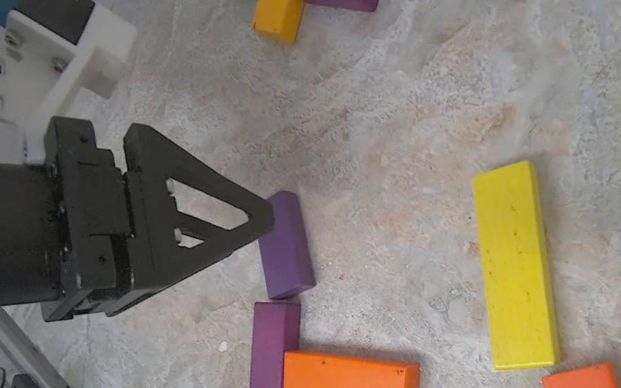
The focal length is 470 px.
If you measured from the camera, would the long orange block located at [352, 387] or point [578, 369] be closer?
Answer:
Point [578, 369]
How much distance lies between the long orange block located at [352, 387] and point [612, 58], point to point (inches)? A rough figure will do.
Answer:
8 in
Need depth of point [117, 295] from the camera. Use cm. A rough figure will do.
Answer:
24 cm
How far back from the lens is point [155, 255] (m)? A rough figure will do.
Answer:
0.25 m
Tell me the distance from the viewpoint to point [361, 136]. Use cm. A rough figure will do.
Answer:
31 cm
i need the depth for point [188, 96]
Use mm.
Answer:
436 mm
